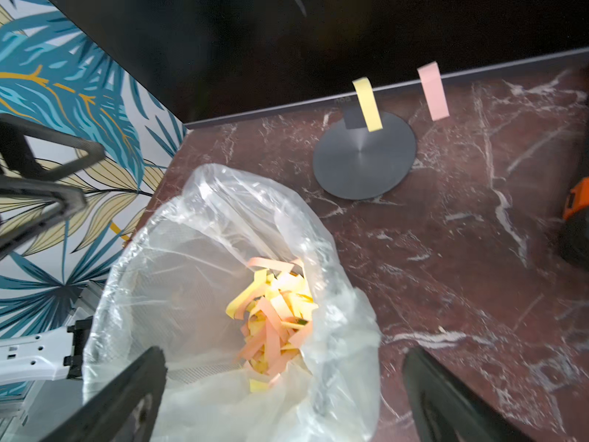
Input: How far into the scene is the spot at pixel (317, 269), counting from the camera (cm)? Answer in JSON.
Output: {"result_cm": 16.8}
Input: How far into the scene is the spot at pixel (73, 288), counting from the camera (cm)? Answer in JSON.
Output: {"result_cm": 64.7}
Input: How far into the scene is the spot at pixel (537, 425), counting from the camera (cm)? Answer in JSON.
Output: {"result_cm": 29.7}
Input: How far into the scene is the spot at pixel (34, 61), counting from the camera (cm)? Answer in JSON.
Output: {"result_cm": 49.8}
Input: How far into the scene is the spot at pixel (137, 168), counting from the camera (cm)? Answer in JSON.
Output: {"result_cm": 73.1}
